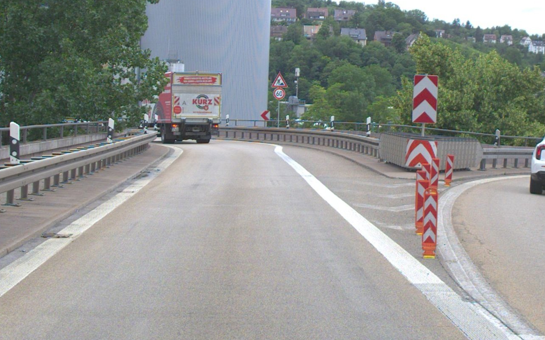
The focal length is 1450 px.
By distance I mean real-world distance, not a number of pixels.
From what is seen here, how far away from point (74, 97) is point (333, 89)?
105 ft

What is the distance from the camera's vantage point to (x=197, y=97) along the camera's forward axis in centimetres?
7061

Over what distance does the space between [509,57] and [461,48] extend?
6.97 feet

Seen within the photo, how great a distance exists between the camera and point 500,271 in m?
14.5

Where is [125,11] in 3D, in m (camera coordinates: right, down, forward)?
(-4.63, -4.96, 45.44)

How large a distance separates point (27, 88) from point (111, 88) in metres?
3.19

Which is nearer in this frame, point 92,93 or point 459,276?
point 459,276

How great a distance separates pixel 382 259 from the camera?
49.9 feet

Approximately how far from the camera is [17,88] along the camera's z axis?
44.5 metres

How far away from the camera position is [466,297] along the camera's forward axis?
480 inches

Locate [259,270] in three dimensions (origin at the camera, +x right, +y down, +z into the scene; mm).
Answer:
(-124, 960, 13980)

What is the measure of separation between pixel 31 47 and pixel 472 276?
33.0 m

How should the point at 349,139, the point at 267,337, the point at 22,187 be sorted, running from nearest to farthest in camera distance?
the point at 267,337
the point at 22,187
the point at 349,139

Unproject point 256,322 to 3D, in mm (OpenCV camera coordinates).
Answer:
(-116, 1101, 10546)

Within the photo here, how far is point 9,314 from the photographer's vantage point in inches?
418

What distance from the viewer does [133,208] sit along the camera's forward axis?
2255 cm

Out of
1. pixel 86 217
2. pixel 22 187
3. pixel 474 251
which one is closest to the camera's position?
pixel 474 251

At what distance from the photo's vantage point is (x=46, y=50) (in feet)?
146

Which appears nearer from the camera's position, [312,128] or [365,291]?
[365,291]

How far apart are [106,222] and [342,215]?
13.5 feet

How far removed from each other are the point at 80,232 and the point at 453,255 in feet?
15.8

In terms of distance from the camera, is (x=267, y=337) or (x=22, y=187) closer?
(x=267, y=337)

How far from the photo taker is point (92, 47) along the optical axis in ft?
160
